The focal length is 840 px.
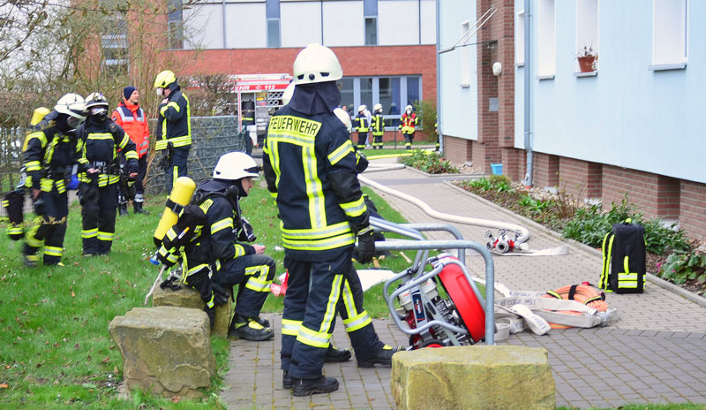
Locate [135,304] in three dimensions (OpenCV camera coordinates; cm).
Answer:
(-197, 90, 761)

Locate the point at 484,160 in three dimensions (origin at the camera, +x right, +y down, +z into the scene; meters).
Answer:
(3.18, -1.08, 20.36)

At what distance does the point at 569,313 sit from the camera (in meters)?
6.88

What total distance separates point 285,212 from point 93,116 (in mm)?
5301

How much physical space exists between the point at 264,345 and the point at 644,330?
3.04 metres

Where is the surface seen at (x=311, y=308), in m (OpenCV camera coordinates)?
(-0.26, 0.66, 5.31)

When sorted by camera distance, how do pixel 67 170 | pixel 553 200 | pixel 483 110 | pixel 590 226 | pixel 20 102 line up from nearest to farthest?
pixel 20 102, pixel 67 170, pixel 590 226, pixel 553 200, pixel 483 110

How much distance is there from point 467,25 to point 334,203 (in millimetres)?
17374

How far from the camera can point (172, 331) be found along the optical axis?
16.9ft

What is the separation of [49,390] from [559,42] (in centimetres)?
1150

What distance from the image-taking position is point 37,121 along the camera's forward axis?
8523mm

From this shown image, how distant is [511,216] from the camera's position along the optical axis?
1332cm

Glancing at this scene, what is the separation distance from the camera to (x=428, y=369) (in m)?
4.48

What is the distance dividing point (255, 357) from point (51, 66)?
636 centimetres

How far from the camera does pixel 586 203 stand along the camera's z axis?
42.5 feet

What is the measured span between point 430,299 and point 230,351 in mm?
1655

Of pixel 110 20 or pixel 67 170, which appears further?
pixel 110 20

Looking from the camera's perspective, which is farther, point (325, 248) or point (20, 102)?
point (20, 102)

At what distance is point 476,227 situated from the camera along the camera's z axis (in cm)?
1245

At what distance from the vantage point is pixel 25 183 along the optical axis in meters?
8.69

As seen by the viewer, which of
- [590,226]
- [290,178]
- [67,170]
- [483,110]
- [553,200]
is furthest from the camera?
[483,110]

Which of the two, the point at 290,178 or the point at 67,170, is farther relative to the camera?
the point at 67,170

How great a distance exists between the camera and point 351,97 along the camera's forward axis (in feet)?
142
